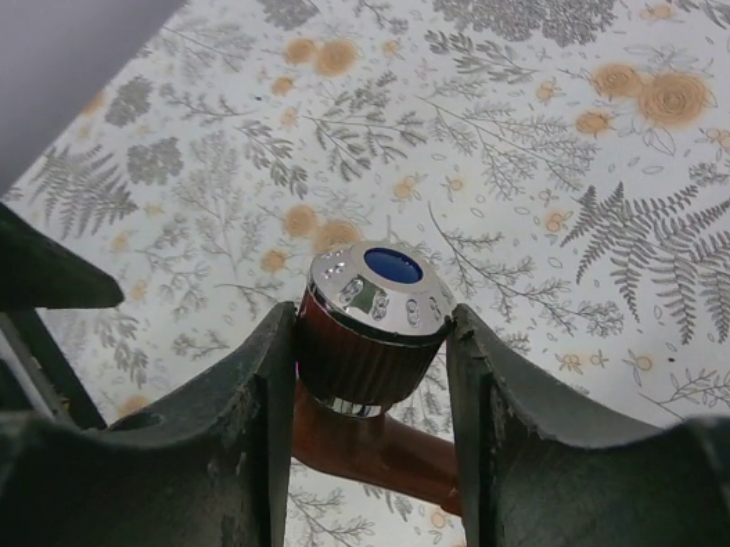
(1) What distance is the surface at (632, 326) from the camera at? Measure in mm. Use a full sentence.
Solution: From the lens, the surface at (632, 326) is about 334 millimetres away.
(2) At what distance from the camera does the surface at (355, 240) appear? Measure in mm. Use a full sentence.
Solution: In this image, the depth of the surface at (355, 240) is roughly 421 millimetres.
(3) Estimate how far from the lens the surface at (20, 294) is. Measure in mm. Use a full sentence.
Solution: The distance from the camera to the surface at (20, 294) is 237 millimetres.
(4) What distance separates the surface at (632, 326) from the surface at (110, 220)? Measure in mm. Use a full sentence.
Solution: Between the surface at (632, 326) and the surface at (110, 220), the distance is 455 millimetres.
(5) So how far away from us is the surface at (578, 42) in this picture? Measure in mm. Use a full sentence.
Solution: In camera coordinates, the surface at (578, 42) has a depth of 407 millimetres.
